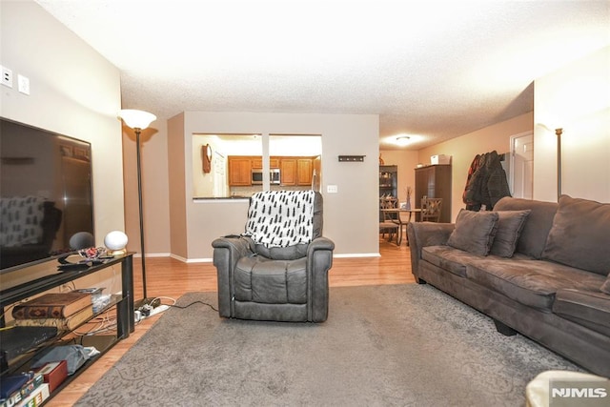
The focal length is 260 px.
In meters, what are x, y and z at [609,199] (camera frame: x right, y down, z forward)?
(2.91, -0.04, 2.44)

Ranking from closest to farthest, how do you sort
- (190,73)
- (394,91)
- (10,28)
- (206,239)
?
1. (10,28)
2. (190,73)
3. (394,91)
4. (206,239)

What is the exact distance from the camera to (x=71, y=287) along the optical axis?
2004mm

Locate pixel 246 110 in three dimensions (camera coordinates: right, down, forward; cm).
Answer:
(-89, -141, 386)

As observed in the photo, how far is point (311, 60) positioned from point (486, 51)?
1644mm

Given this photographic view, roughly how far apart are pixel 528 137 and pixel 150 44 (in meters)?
5.46

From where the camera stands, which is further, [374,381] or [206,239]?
[206,239]

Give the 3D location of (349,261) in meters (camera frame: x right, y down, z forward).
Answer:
(0.68, 0.89, 3.91)

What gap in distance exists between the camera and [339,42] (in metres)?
2.21

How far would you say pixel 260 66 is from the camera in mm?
2605

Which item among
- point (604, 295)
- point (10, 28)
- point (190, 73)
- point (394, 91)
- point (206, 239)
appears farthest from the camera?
point (206, 239)

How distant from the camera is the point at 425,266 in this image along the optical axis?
2719 mm

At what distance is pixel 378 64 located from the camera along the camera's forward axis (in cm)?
258

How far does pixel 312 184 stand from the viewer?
6422 millimetres

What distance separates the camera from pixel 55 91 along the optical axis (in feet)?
6.12

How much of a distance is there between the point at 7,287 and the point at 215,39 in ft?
7.02

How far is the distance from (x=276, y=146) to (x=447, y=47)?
433 cm

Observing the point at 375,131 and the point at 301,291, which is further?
the point at 375,131

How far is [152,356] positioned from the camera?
5.26 feet

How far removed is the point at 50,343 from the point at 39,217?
2.21 ft

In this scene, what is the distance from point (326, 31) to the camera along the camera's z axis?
2068 mm

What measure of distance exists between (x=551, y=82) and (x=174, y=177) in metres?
5.16
